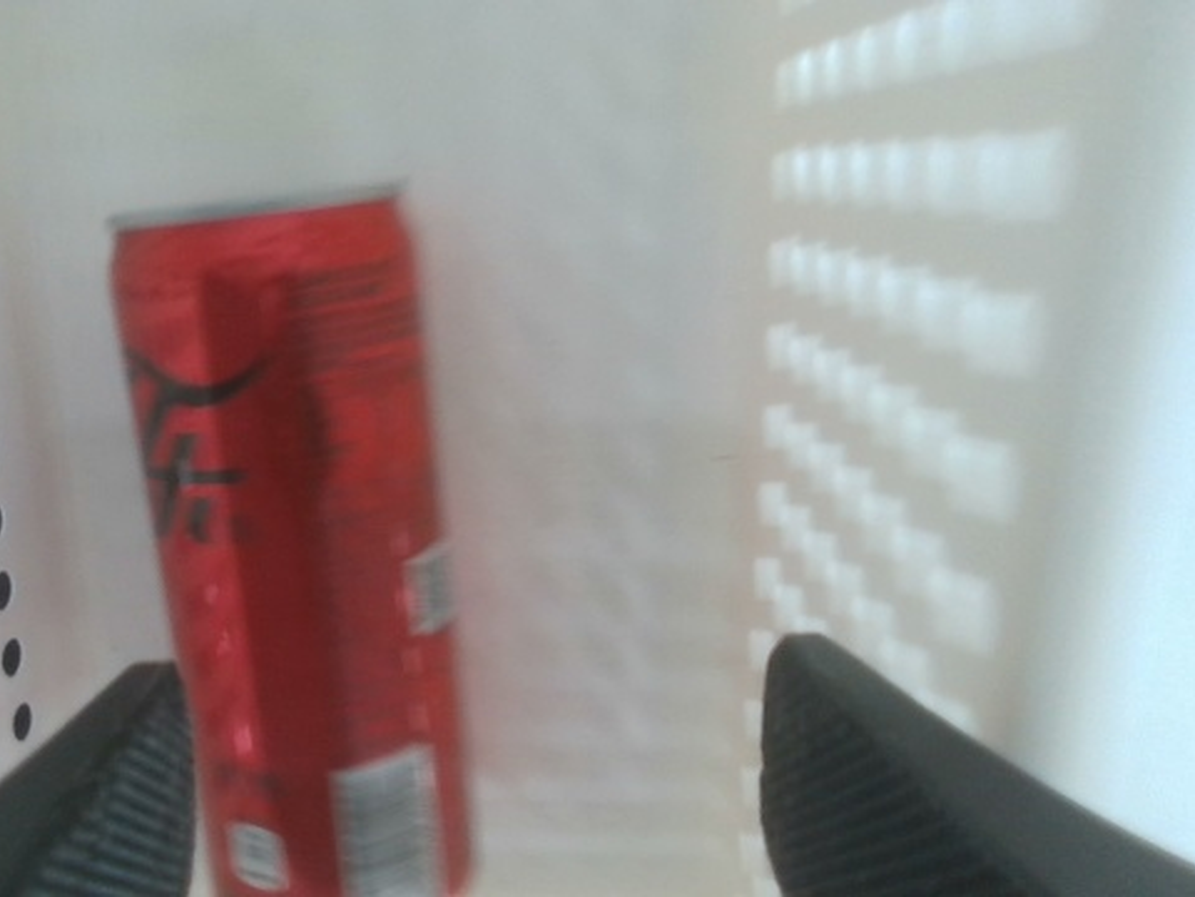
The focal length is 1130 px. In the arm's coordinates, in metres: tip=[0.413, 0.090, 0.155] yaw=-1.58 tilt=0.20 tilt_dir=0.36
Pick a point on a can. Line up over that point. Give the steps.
Can: at (357, 589)
Spot straight below the gripper: (510, 478)
Error right in the picture: about -0.025 m
Error up in the picture: about -0.005 m
Picture right, in the arm's axes = (cos(yaw), sin(yaw)) = (cos(-1.58), sin(-1.58)) = (-0.009, -1.000)
Picture up, in the arm's axes = (-sin(yaw), cos(yaw)) = (1.000, -0.009)
Move = error right * picture right + error up * picture up = -0.025 * (-0.009, -1.000) + (-0.005) * (1.000, -0.009) = (-0.005, 0.025) m
New position = tip + move = (0.413, 0.090) + (-0.005, 0.025) = (0.408, 0.115) m
Length of the move = sqrt((-0.005)^2 + 0.025^2) = 0.025 m
Lined up before the move (within 0.02 m)? 0.025 >= 0.02, so no
